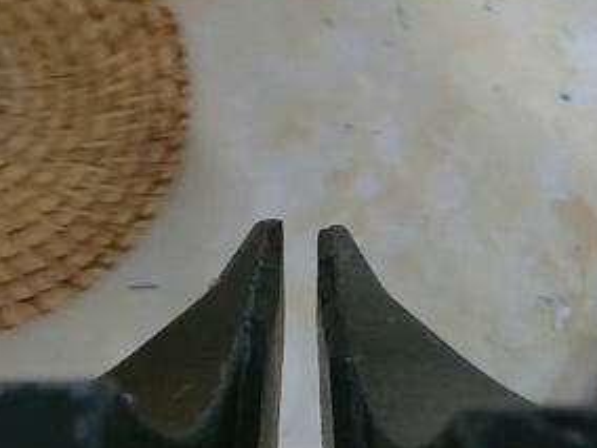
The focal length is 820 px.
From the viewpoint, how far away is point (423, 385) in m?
0.080

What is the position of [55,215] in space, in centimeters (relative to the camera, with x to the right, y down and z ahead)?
(-5.7, -0.2, 19.2)

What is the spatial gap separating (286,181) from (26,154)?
0.065 m

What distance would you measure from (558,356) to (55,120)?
152 mm

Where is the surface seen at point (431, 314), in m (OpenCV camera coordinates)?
(0.036, 0.024, 0.226)

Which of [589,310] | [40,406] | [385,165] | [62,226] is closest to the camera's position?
[40,406]

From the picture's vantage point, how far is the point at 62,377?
0.647 feet

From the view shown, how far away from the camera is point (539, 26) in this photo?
0.235 m

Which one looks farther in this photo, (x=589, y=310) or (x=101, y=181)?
(x=589, y=310)

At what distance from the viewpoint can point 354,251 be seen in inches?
5.22

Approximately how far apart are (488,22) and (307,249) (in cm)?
8.4

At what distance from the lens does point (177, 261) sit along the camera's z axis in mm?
205

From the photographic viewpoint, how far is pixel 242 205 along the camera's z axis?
0.209 m

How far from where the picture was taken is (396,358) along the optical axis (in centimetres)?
8.8

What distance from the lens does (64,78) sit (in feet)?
0.625

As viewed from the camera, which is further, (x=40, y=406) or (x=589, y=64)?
(x=589, y=64)

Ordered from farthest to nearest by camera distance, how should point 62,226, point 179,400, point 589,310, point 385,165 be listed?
point 589,310 > point 385,165 > point 62,226 > point 179,400

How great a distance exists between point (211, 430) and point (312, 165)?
0.156 metres

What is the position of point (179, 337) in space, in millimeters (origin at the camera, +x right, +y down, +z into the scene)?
(-14, 13, 96)

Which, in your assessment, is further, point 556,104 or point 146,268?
point 556,104

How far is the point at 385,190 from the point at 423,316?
3.6cm

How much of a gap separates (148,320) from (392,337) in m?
0.118

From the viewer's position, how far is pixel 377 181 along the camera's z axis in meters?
0.220
